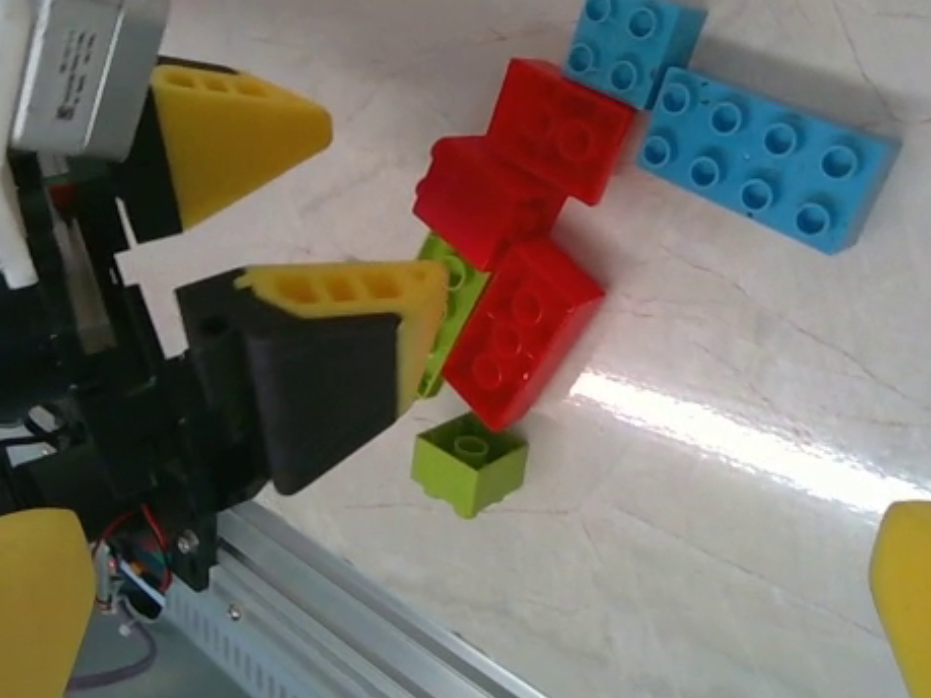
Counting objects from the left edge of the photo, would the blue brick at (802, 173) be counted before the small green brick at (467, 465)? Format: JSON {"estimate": "no"}
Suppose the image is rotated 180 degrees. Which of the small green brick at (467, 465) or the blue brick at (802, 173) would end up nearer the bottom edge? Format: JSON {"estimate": "the blue brick"}
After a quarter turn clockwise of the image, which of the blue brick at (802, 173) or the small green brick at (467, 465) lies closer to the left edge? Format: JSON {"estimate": "the small green brick"}
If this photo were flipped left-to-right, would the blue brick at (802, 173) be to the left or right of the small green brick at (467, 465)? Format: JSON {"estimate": "left"}
